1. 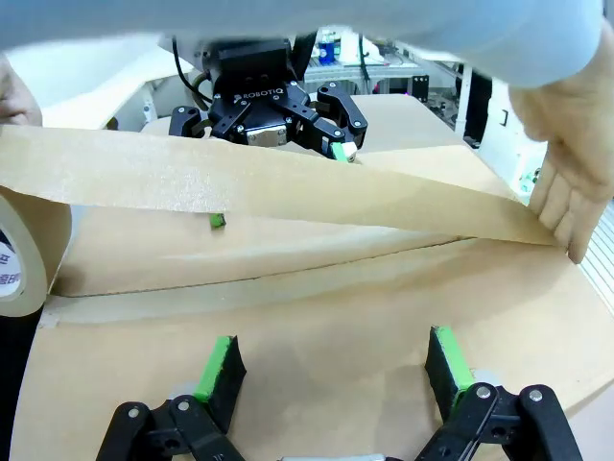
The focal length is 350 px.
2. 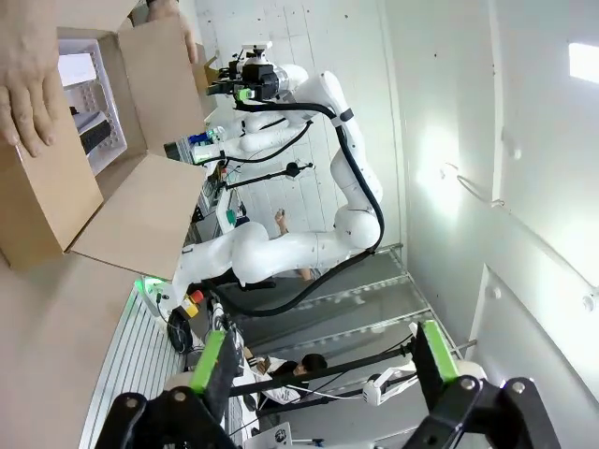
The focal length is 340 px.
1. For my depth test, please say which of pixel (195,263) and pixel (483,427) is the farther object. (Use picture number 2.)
That would be pixel (195,263).
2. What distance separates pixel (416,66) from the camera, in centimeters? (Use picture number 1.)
It's 107.3 centimeters away.
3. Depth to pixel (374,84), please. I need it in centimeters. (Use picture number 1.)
The depth is 118.7 centimeters.
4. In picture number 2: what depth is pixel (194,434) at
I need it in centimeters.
Pixel (194,434) sits about 8.2 centimeters away.
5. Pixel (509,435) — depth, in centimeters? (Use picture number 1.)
Pixel (509,435) sits about 8.0 centimeters away.
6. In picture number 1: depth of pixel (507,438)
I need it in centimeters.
It's roughly 8.1 centimeters from the lens.
